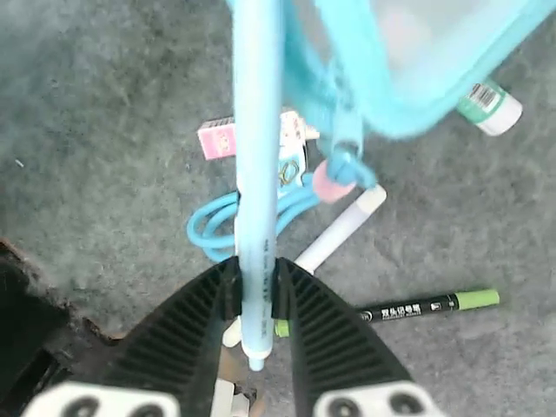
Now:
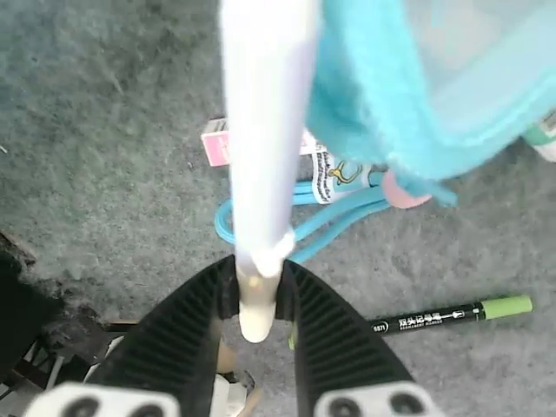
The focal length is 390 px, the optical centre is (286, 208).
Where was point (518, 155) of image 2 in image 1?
[468, 136]
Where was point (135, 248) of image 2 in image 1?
[138, 254]
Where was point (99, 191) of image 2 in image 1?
[106, 199]
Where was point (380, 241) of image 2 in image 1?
[362, 227]
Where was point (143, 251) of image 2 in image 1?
[146, 256]
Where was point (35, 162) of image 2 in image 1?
[48, 175]
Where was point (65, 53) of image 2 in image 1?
[80, 74]
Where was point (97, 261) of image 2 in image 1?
[102, 269]
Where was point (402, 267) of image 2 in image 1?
[385, 252]
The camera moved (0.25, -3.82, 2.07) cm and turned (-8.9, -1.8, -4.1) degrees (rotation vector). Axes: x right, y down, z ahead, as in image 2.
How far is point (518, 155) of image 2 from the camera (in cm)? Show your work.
In image 1: (468, 136)
Lens distortion: small
Without the rotation = (468, 136) rotated by (8.9, 1.8, 4.1) degrees = (498, 84)
Disparity in y = 84 - 155 = -71 px
Pixels from centre = 84 - 208 = -124 px
Depth = (focal length × move down - pixels from centre × move ahead) / disparity = (390 × (-3.82) - (-124) × 2.07) / (-71) = (-1489.8 - (-256.68)) / (-71) = -1233.12 / (-71) = 17.4 cm
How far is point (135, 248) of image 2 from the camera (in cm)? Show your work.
In image 1: (138, 254)
Lens distortion: small
Without the rotation = (138, 254) rotated by (8.9, 1.8, 4.1) degrees = (152, 183)
Disparity in y = 183 - 248 = -65 px
Pixels from centre = 183 - 208 = -25 px
Depth = (focal length × move down - pixels from centre × move ahead) / disparity = (390 × (-3.82) - (-25) × 2.07) / (-65) = (-1489.8 - (-51.75)) / (-65) = -1438.05 / (-65) = 22.1 cm
